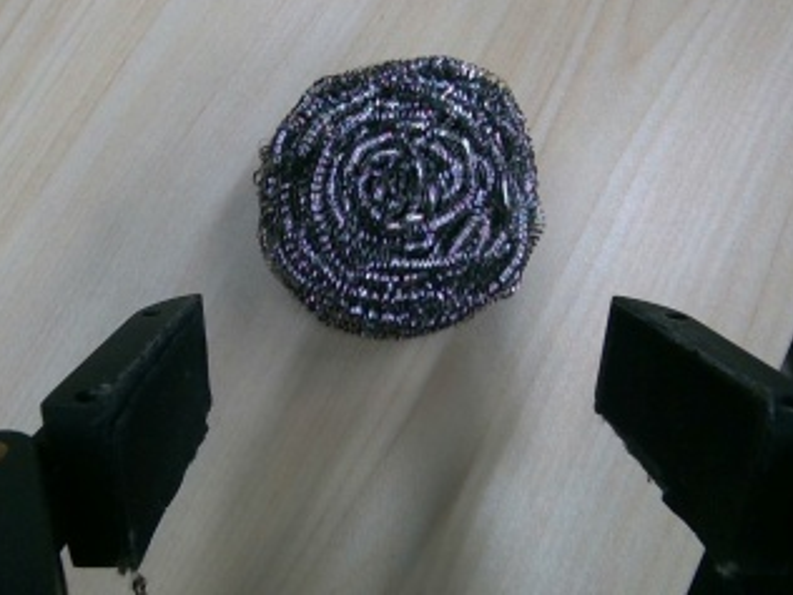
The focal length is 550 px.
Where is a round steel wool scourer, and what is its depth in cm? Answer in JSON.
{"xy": [402, 222], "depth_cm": 9.8}
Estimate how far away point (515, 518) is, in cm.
13.2
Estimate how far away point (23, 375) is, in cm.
13.3
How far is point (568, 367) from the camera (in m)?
0.137
